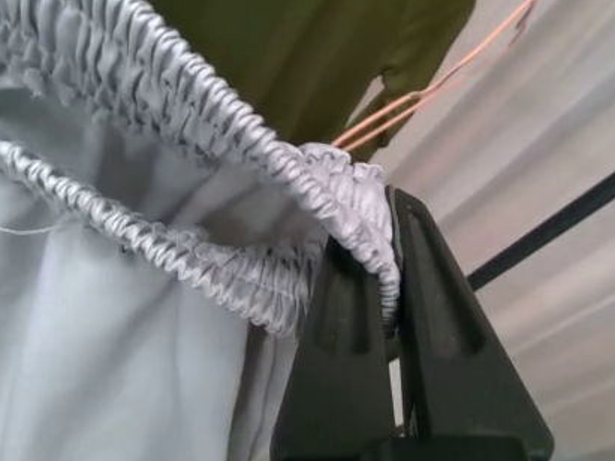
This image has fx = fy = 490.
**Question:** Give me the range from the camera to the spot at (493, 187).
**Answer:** 1107 millimeters

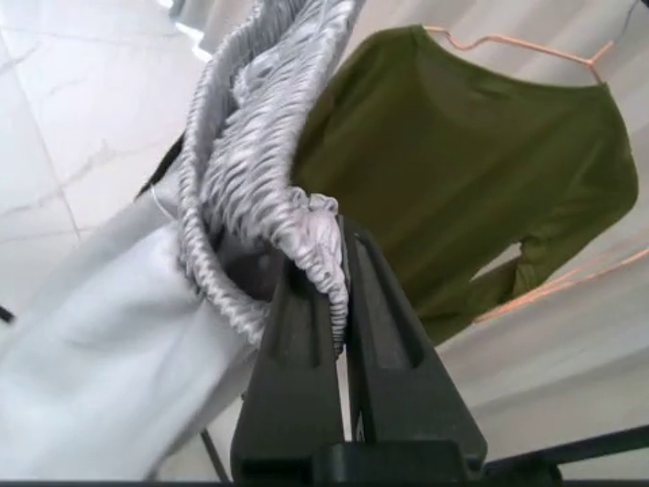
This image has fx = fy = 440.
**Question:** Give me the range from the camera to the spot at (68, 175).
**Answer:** 1216 millimeters

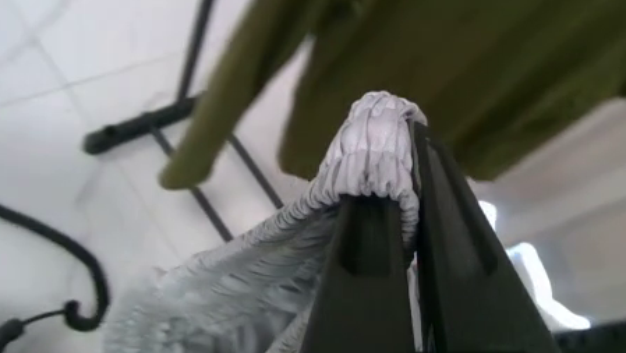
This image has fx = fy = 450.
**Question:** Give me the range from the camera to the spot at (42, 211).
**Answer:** 908 millimeters

